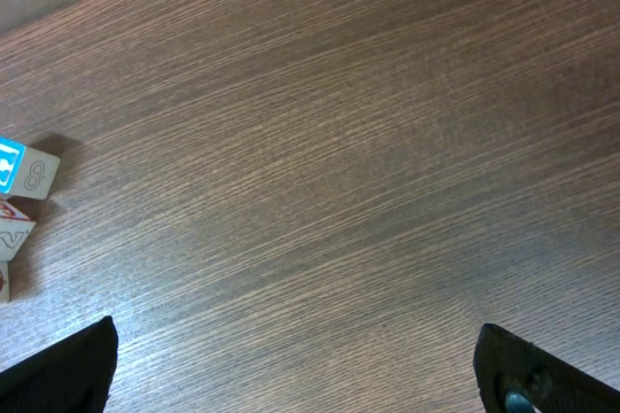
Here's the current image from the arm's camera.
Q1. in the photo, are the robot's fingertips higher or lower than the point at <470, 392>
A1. Higher

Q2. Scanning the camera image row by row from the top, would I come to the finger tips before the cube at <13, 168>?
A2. No

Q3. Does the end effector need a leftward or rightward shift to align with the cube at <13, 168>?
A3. Left

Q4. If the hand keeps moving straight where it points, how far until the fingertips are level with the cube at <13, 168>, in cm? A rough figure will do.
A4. About 13 centimeters

